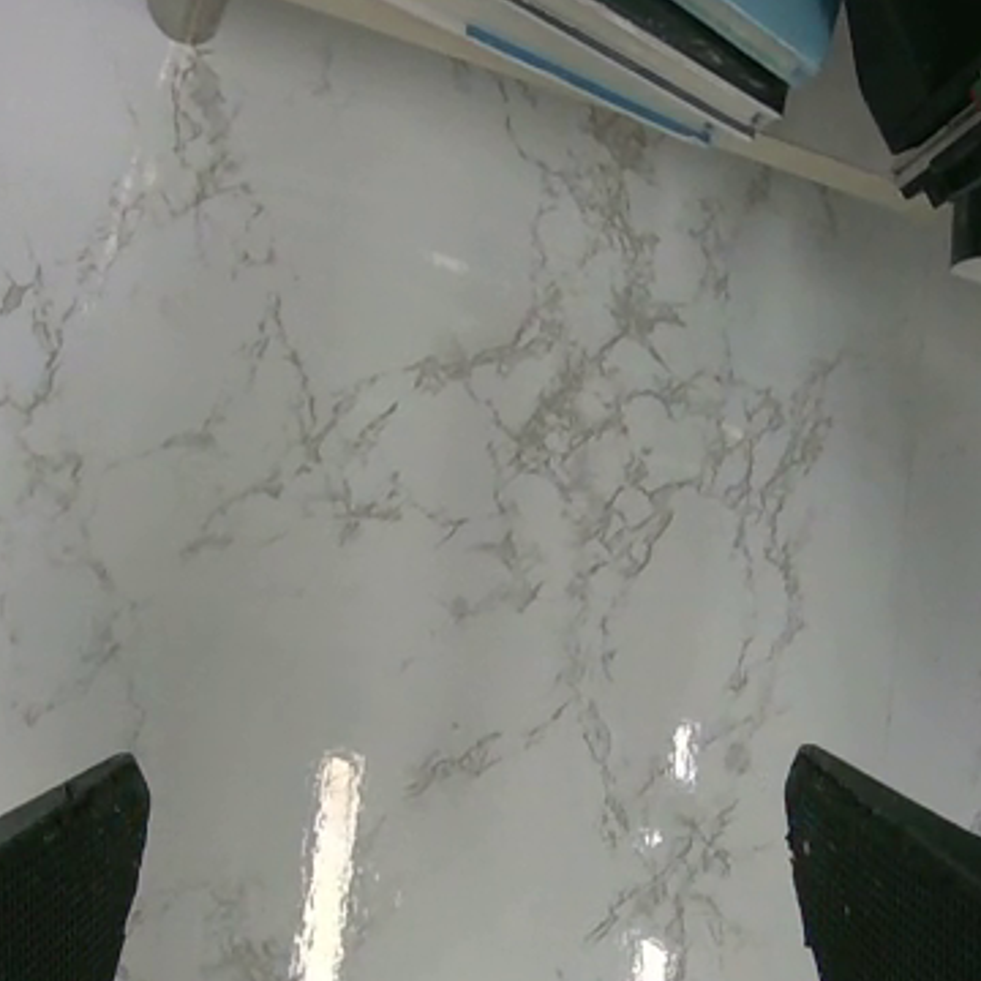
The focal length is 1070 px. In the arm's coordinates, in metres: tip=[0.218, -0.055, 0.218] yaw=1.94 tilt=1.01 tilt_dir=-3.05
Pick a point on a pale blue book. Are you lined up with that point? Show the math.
Pale blue book: pixel (775, 20)
Where the gripper would land, going straight down: (201, 739)
Error right in the picture ~ 0.123 m
Error up in the picture ~ 0.191 m
Picture right, in the arm's axes = (cos(yaw), sin(yaw)) = (cos(1.94), sin(1.94)) = (-0.361, 0.933)
Picture up, in the arm's axes = (-sin(yaw), cos(yaw)) = (-0.933, -0.361)
Move = error right * picture right + error up * picture up = 0.123 * (-0.361, 0.933) + 0.191 * (-0.933, -0.361) = (-0.223, 0.046) m
New position = tip + move = (0.218, -0.055) + (-0.223, 0.046) = (-0.005, -0.009) m
Distance to move = sqrt((-0.223)**2 + 0.046**2) = 0.228 m
Lined up (within 0.02 m)? 0.228 >= 0.02, so no
